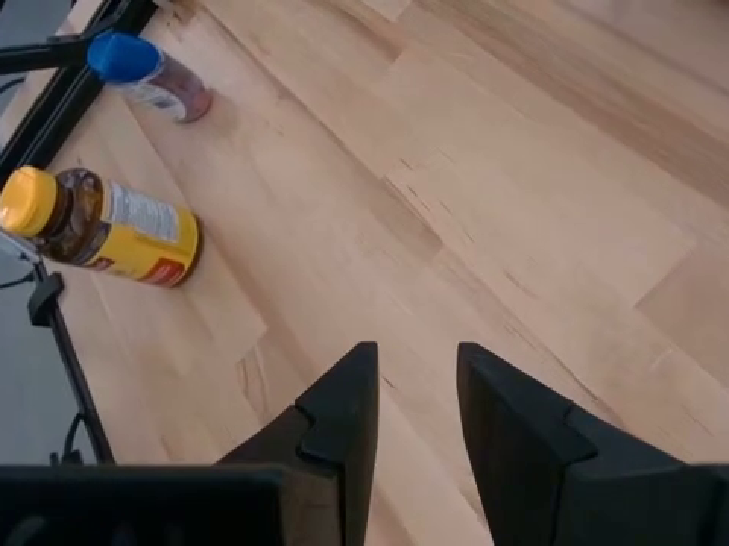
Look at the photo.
Any idea how far the spot at <529, 235> is from the spot at <506, 405>, in inches? Just the number. -> 9.2
What distance is the spot at <79, 59> from the camera at, in inches? Just the number. -> 21.8
What's farther from the viewpoint: the spot at <245, 173> or the spot at <93, 116>? -> spot at <93, 116>
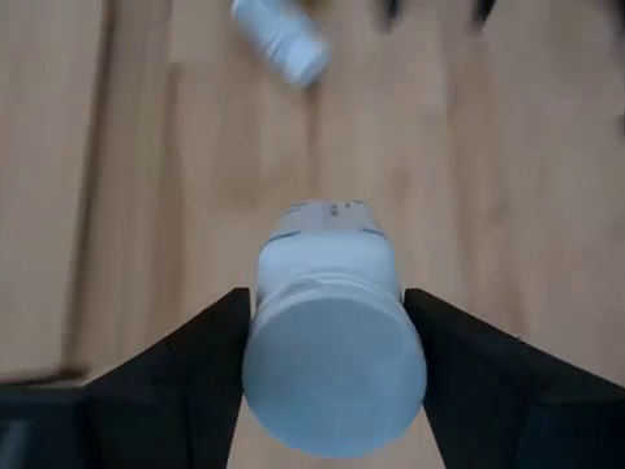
Any idea how far the spot at <162, 249> is from the spot at <475, 199>, in inches? Just the number. -> 11.4
What distance is the spot at <482, 77> from the camera at, in inches? Just the number. -> 17.1
What's farther from the viewpoint: the spot at <56, 108> or the spot at <475, 199>? -> spot at <475, 199>
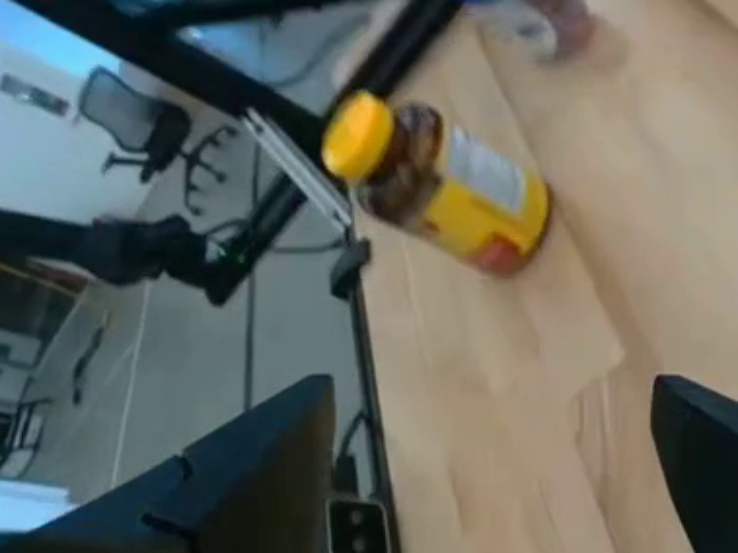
Any idea how far the spot at <193, 267> is from the spot at <88, 10>, in inches? Just the number. -> 12.7
What distance is the spot at <259, 345> from the camera at, in inches? Just the number. -> 112.6
What's farther from the viewpoint: the spot at <661, 166> or the spot at <193, 267>? -> spot at <193, 267>
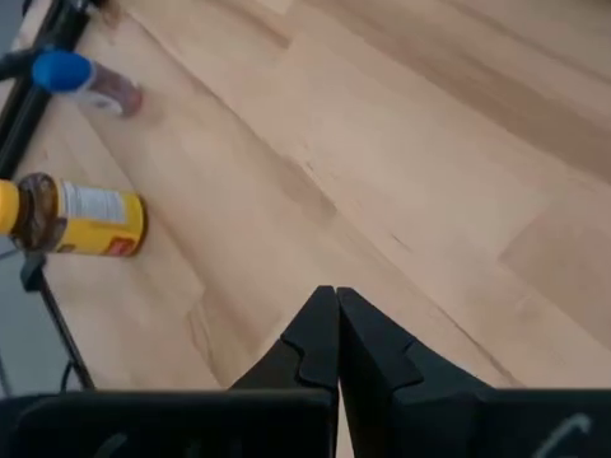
Any idea how far the spot at <346, 237> is from the spot at <261, 96>, in inches? Just the number. -> 6.1
What distance is the spot at <474, 211> from the camera at, in inches? Just the number. -> 10.4
What's farther from the viewpoint: the spot at <74, 386> or the spot at <516, 255>? -> spot at <74, 386>
